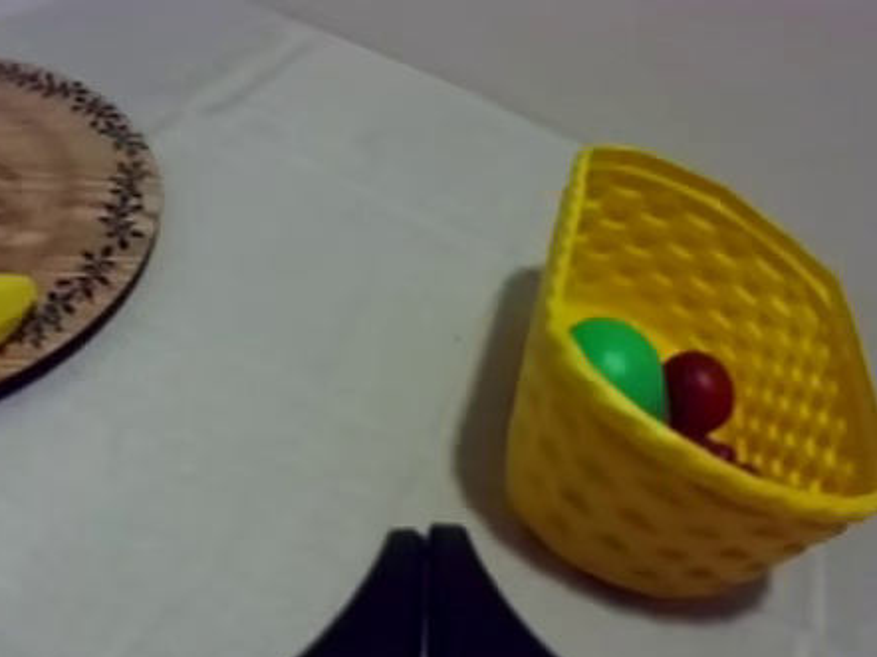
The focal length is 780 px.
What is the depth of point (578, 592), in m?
0.324
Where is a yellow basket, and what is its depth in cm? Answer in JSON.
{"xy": [659, 517], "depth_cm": 28.0}
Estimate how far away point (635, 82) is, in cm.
57.4
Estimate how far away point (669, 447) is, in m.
0.253
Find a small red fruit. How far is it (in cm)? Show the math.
Position in the image: (701, 390)
Opposite edges: (696, 353), (705, 436)
Size in the image = √((705 − 696)² + (436 − 353)²) = 83 px
Actual size ≈ 4.2 cm
Depth = focal length × actual size ÷ size in the image = 780 × 4.2 ÷ 83 = 39.5 cm
